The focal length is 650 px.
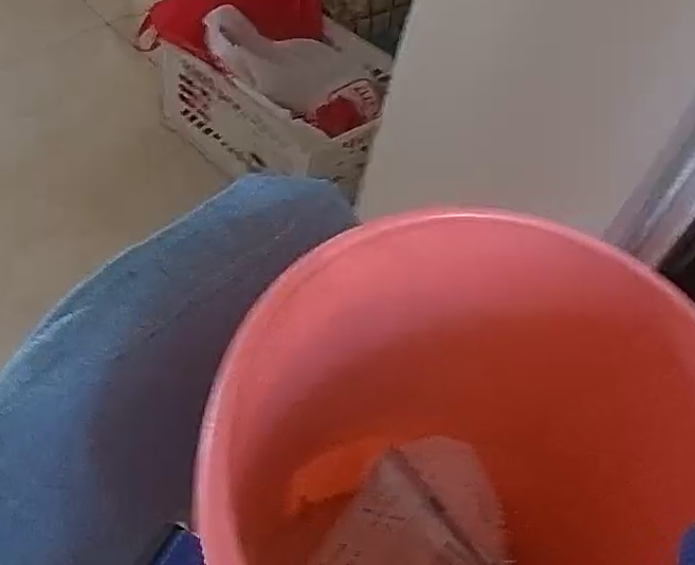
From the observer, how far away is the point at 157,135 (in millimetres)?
1045

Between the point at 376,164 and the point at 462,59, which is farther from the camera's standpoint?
the point at 376,164

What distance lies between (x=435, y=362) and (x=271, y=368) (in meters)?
0.110

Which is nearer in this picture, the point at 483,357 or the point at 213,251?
the point at 213,251

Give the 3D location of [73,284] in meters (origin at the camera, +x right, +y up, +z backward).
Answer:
(-0.375, 0.005, -0.833)

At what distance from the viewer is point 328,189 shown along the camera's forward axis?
11.77 inches

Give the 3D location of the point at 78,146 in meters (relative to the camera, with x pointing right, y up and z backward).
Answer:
(-0.452, 0.232, -1.008)

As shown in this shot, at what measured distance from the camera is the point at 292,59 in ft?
3.101

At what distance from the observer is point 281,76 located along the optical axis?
898mm

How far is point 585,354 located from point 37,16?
4.743 ft

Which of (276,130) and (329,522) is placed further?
(276,130)

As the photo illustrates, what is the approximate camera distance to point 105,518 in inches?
9.40

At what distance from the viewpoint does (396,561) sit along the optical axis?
1.043 feet

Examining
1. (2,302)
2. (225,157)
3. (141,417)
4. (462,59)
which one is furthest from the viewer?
(225,157)

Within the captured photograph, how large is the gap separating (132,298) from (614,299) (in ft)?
0.628

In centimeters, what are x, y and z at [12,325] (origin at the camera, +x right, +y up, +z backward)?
(-44.6, -4.5, -78.0)

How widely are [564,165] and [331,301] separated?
0.620ft

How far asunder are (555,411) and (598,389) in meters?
0.030

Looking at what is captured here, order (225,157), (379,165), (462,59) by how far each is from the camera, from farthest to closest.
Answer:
(225,157) > (379,165) > (462,59)

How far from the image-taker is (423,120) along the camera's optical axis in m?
0.464

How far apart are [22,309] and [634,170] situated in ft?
2.510

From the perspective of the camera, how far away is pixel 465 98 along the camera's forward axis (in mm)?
418

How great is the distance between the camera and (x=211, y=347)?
0.836ft
